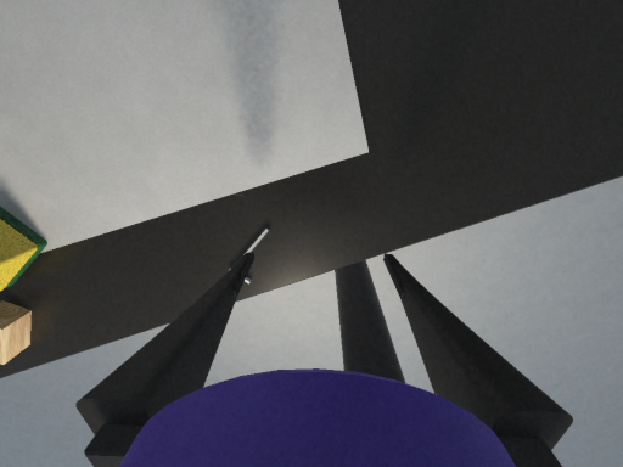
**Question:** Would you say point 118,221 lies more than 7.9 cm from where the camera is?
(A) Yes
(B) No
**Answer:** A

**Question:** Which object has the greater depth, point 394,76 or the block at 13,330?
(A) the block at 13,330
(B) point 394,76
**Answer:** A

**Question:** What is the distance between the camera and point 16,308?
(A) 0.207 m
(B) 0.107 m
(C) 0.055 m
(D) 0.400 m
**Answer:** A

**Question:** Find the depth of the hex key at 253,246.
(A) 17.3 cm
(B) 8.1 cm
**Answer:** A

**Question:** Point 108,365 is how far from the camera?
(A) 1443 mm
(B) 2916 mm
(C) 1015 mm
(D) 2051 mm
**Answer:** A

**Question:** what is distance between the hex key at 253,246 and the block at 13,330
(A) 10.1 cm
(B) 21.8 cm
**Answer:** B

